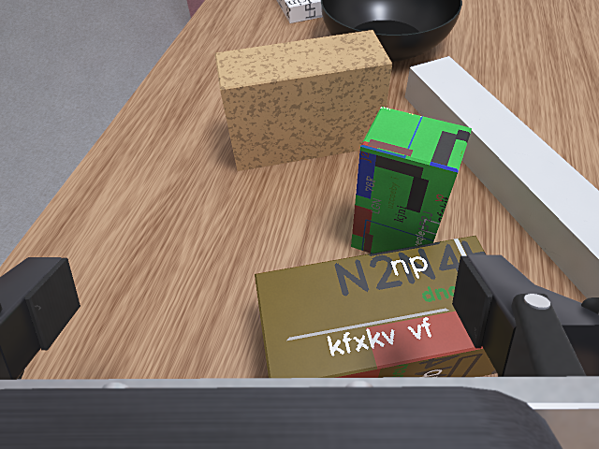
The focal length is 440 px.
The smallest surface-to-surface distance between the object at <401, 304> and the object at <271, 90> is 95 mm.
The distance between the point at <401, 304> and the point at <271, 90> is 125 mm.
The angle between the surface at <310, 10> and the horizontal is 90 deg.
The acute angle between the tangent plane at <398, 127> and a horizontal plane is 0 deg.
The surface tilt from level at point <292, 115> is 90 deg.
